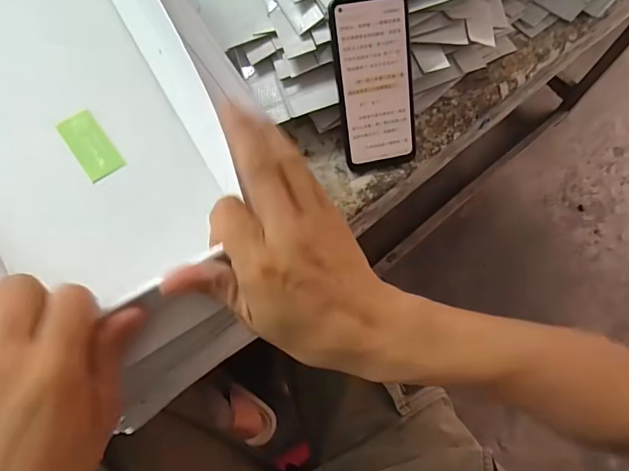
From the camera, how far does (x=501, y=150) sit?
1293 millimetres

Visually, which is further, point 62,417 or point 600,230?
point 600,230

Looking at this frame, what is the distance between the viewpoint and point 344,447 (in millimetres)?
495

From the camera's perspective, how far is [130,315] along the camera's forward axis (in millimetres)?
252

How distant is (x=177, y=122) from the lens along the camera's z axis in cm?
31.7

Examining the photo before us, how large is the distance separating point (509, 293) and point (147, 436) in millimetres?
933

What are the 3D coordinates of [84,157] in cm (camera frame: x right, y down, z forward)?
(-15.3, -5.2, 29.9)

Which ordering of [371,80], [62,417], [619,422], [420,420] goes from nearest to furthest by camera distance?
[62,417], [619,422], [371,80], [420,420]

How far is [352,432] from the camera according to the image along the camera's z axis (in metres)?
0.497

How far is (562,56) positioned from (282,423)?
907 mm

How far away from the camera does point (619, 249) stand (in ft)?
3.810

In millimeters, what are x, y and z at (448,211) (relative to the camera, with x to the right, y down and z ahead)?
(347, -62, 1127)

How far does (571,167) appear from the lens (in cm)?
123.6

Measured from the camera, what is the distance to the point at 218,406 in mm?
817

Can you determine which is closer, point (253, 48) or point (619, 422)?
point (619, 422)

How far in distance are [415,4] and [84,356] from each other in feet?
1.332

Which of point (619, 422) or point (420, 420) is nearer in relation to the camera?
point (619, 422)

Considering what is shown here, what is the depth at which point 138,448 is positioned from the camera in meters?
0.502

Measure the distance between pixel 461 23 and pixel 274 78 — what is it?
0.667 feet

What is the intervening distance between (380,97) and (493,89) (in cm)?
15.6

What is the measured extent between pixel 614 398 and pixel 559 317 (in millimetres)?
952

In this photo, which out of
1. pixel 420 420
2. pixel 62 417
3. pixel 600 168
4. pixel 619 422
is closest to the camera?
pixel 62 417

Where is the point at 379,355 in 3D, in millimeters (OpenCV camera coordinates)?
(38, 70, 259)
